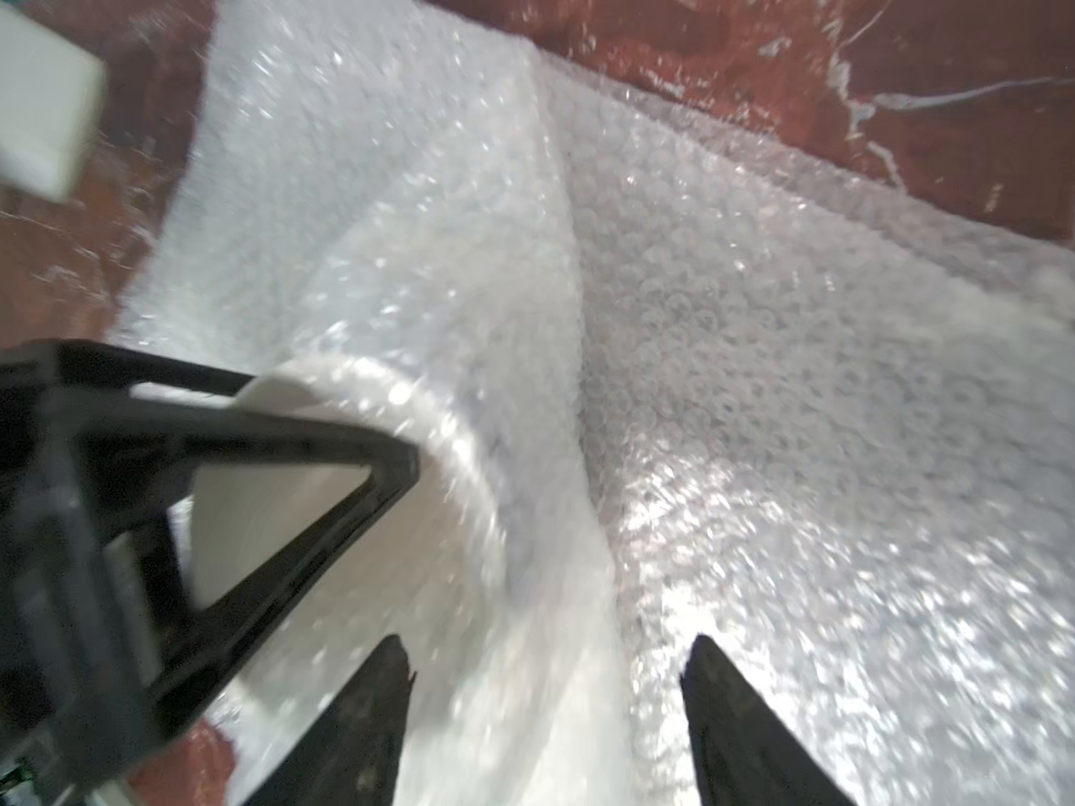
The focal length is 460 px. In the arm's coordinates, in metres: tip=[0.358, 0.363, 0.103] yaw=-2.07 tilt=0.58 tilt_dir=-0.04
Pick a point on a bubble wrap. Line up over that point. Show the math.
Bubble wrap: pixel (889, 429)
Spot straight below the gripper: (605, 551)
Gap right in the picture: about 0.094 m
Gap up in the picture: about 0.045 m
Picture right, in the arm's axes = (cos(yaw), sin(yaw)) = (cos(-2.07), sin(-2.07)) = (-0.479, -0.878)
Picture up, in the arm's axes = (-sin(yaw), cos(yaw)) = (0.878, -0.479)
Move = gap right * picture right + gap up * picture up = 0.094 * (-0.479, -0.878) + 0.045 * (0.878, -0.479) = (-0.006, -0.104) m
Target = tip + move = (0.358, 0.363) + (-0.006, -0.104) = (0.352, 0.259) m
Length of the move = sqrt((-0.006)^2 + (-0.104)^2) = 0.104 m
Already lined up (within 0.02 m)? 0.104 >= 0.02, so no
